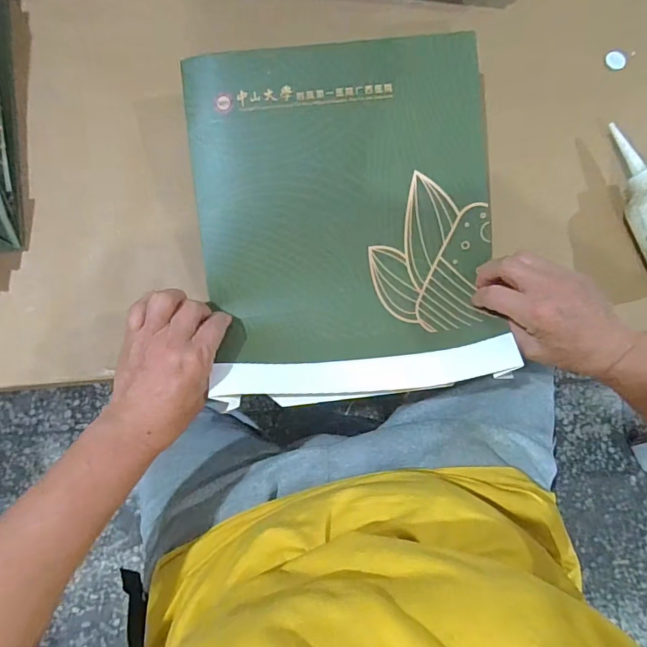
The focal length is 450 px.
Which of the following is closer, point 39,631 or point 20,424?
point 39,631

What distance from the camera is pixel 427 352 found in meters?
0.414

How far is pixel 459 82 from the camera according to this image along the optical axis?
40.6 centimetres

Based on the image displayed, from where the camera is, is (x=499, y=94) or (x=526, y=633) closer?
(x=526, y=633)

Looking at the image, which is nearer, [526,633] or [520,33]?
[526,633]

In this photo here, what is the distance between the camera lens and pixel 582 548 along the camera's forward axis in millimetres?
1059

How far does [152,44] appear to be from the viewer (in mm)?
441

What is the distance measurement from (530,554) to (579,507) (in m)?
0.895

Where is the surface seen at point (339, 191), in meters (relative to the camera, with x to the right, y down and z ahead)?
(0.015, -0.121, 0.410)

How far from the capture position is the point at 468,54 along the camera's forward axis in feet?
1.317

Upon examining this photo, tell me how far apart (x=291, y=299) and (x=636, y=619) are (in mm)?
1222

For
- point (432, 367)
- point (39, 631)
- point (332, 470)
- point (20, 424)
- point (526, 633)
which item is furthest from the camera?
point (20, 424)

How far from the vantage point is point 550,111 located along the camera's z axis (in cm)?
45.4

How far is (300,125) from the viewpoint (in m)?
0.400

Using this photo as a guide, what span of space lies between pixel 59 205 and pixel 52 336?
0.127 metres

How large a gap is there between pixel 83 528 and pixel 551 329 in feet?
1.210

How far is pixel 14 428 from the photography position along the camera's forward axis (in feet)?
3.413

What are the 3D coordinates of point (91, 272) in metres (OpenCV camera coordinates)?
(-0.220, -0.048, 0.425)

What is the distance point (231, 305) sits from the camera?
419 millimetres

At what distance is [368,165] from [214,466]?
36.3 centimetres

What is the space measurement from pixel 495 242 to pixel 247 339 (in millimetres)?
255

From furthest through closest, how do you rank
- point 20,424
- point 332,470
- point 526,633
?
point 20,424 → point 332,470 → point 526,633

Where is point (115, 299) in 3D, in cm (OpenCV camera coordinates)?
(-19.6, -2.3, 42.2)
